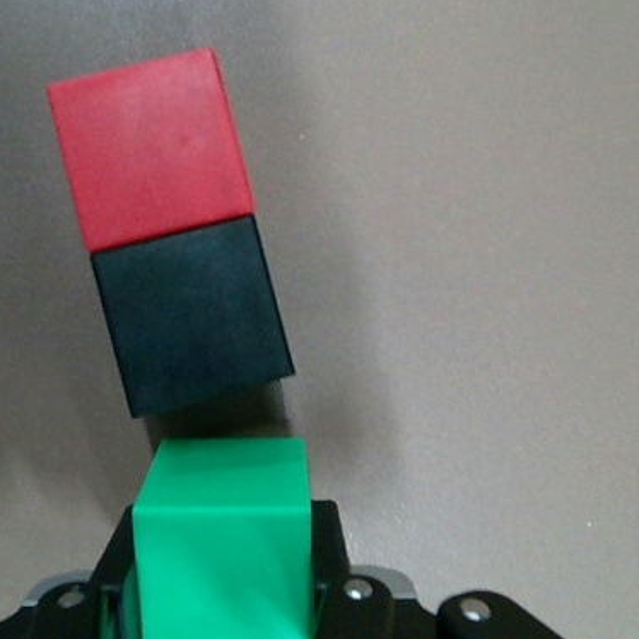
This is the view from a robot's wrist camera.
To centre the black block at (188,298) in the next shot, should the wrist yaw left or right? Answer: Left
If the image were displayed upside down on a monitor, which of the black block at (188,298) or the green cube at (222,511) would a viewer see further up the screen? Answer: The green cube
